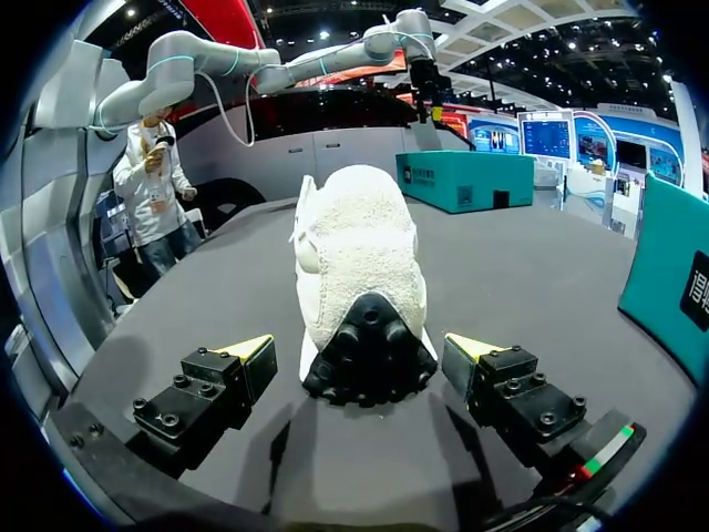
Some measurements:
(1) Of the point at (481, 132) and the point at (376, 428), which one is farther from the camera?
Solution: the point at (481, 132)
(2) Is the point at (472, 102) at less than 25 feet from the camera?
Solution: yes
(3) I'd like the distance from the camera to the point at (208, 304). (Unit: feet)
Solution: approximately 0.8 feet
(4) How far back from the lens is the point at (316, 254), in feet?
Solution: approximately 0.3 feet
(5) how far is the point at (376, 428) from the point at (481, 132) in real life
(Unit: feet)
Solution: approximately 23.0 feet
